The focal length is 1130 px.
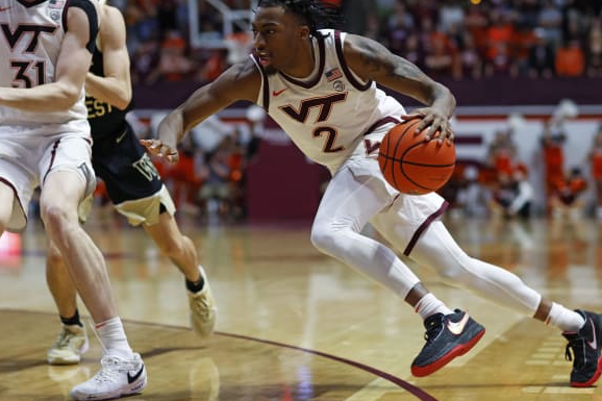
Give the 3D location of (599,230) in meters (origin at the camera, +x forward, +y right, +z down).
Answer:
(14.00, 3.71, 0.38)

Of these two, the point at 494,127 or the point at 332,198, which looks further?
the point at 494,127

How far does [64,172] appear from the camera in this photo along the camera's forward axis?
4885mm

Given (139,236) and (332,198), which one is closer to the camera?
(332,198)

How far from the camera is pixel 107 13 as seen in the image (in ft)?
18.3

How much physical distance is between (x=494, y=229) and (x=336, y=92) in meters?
9.54

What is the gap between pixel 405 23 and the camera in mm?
18928

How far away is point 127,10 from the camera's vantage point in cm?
2078

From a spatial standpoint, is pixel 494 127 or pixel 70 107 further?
pixel 494 127

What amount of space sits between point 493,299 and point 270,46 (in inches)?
59.6

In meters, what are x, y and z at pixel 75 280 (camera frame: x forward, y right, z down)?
(4.83, -0.97, 0.34)

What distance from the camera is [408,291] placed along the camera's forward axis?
16.1 ft

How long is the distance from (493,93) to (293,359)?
1204 cm

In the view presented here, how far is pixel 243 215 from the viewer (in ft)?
55.8

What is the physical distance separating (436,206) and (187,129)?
1183 mm

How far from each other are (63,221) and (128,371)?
70 cm

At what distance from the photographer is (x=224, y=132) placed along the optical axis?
59.5 ft

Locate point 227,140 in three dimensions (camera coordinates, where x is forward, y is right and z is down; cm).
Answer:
(1740, -114, -93)

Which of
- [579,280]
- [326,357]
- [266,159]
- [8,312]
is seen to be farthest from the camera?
[266,159]

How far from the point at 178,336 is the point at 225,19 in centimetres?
1278

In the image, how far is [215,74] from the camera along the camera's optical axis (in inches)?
728

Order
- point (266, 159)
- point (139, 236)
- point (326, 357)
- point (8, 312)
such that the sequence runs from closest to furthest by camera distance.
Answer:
1. point (326, 357)
2. point (8, 312)
3. point (139, 236)
4. point (266, 159)

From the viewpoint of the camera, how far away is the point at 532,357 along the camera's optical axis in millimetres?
5819
